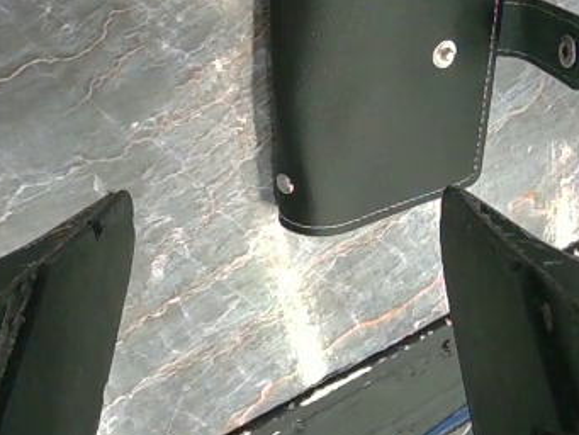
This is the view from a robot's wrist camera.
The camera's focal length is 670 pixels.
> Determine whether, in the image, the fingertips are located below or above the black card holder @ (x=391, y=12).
below
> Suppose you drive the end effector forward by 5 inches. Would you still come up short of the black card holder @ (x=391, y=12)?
no
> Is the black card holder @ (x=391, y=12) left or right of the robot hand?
right
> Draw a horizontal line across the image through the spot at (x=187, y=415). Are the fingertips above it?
yes
